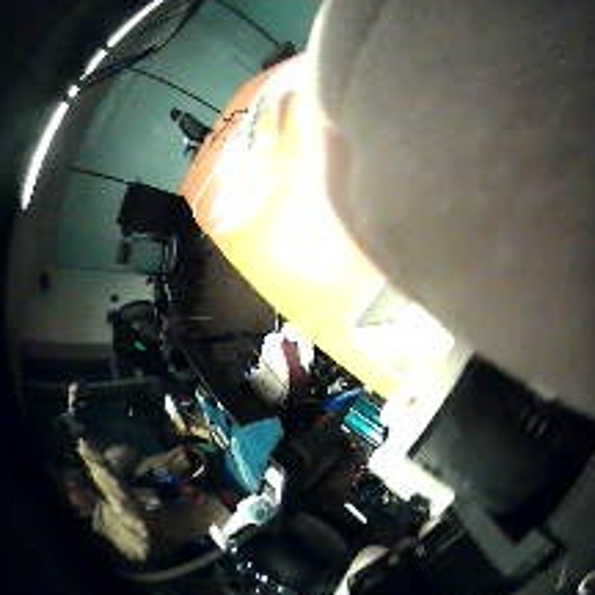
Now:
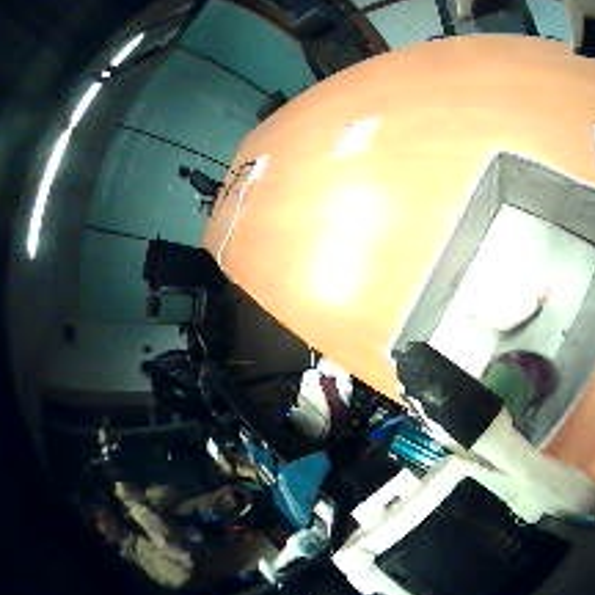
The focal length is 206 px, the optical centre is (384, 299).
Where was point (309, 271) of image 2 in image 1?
[284, 231]
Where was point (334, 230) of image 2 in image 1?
[316, 191]
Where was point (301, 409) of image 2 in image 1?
[261, 371]
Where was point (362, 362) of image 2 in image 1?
[328, 337]
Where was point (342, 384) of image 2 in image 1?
[304, 350]
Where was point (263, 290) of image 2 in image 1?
[233, 245]
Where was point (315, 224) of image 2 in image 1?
[297, 183]
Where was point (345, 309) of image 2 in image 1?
[315, 276]
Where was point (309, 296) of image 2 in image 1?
[280, 257]
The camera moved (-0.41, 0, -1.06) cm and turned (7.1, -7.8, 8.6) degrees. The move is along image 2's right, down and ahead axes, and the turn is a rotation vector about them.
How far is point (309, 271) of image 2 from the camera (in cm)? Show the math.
Same point in image 1: (284, 231)
Lens distortion: too large to triangulate
Depth by eye ≈ 62.6 cm
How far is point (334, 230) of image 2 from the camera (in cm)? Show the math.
Same point in image 1: (316, 191)
Lens distortion: too large to triangulate
Depth by eye ≈ 58.9 cm
